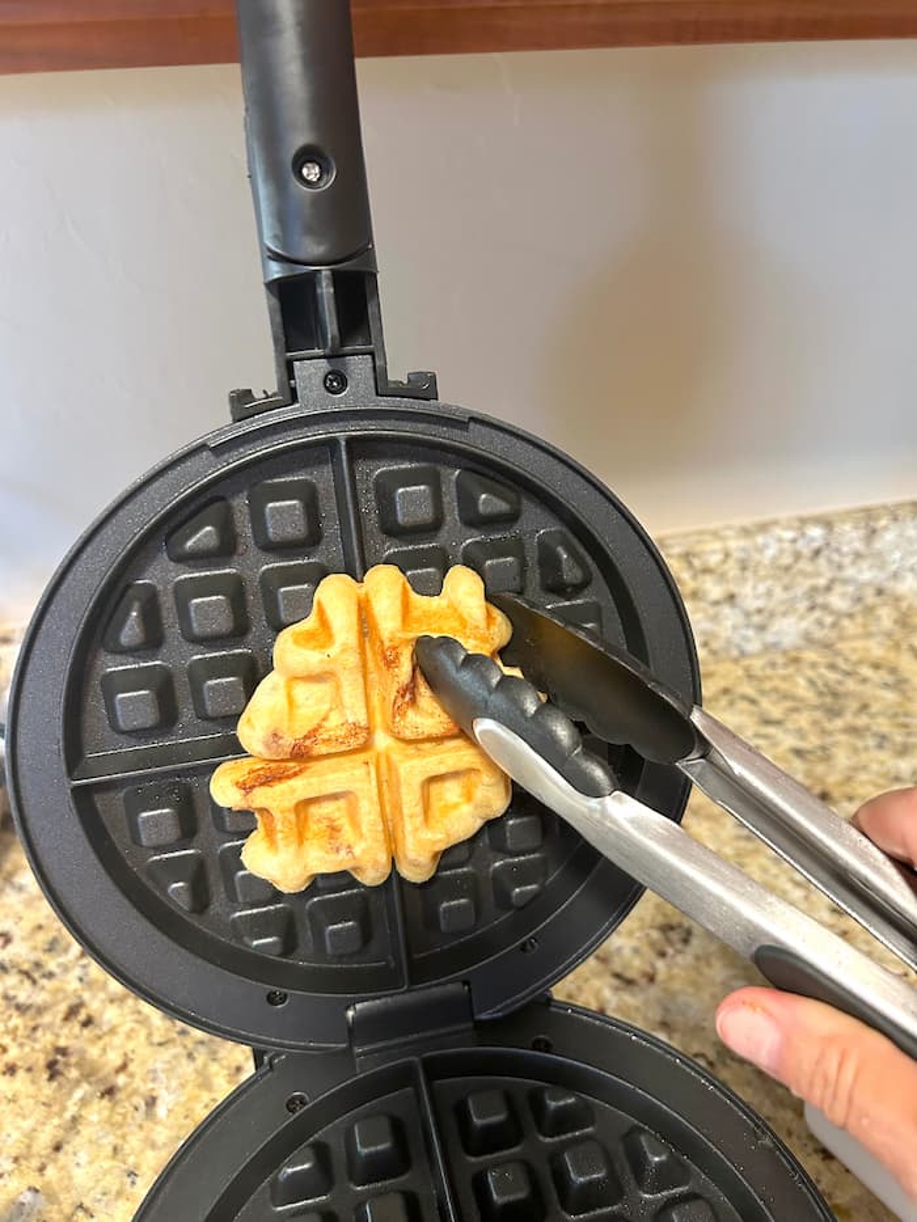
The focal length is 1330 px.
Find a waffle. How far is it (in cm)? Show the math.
Pixel: (363, 738)
Edge pixels: (300, 889), (455, 567)
Apparent span = √((455 − 300)² + (889 − 567)²) = 357 px
Actual span ≈ 11.1 cm
Depth = focal length × actual span ÷ apparent span = 1330 × 11.1 ÷ 357 = 41.4 cm
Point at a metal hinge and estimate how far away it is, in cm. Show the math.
Pixel: (411, 1022)
Edge pixels: (351, 1036), (472, 1009)
Apparent span = √((472 − 351)² + (1036 − 1009)²) = 124 px
Actual span ≈ 4.1 cm
Depth = focal length × actual span ÷ apparent span = 1330 × 4.1 ÷ 124 = 44.0 cm
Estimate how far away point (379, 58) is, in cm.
49.6
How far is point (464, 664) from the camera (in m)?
0.387
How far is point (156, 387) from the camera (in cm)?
54.4
